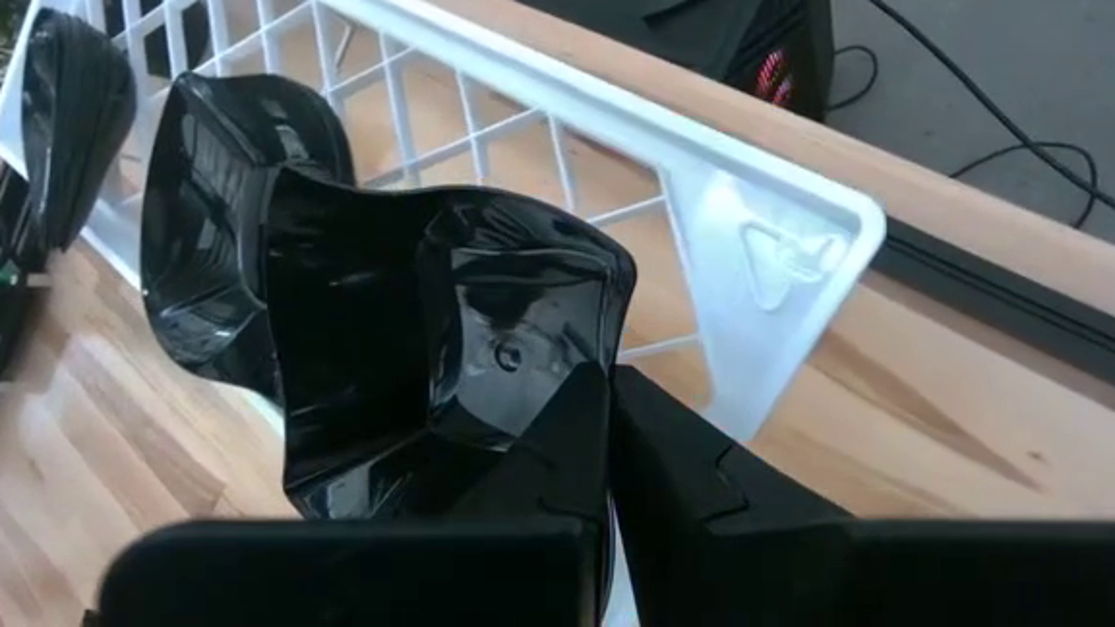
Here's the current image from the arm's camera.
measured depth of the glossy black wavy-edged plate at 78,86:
25 centimeters.
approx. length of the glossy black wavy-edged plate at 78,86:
9 centimeters.
